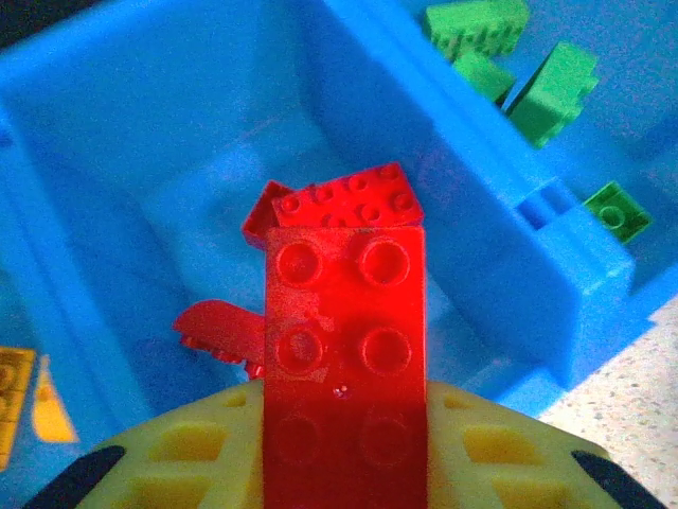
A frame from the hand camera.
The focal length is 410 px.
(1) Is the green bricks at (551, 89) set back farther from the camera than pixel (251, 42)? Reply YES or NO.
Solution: NO
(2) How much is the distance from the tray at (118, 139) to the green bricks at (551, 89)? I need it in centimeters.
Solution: Roughly 21 centimeters
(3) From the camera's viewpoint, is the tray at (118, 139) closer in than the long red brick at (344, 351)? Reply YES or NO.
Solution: NO
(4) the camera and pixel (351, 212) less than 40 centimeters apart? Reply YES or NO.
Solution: YES
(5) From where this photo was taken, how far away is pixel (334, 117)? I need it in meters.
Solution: Roughly 0.24 meters
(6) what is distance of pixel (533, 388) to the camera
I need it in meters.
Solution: Roughly 0.17 meters
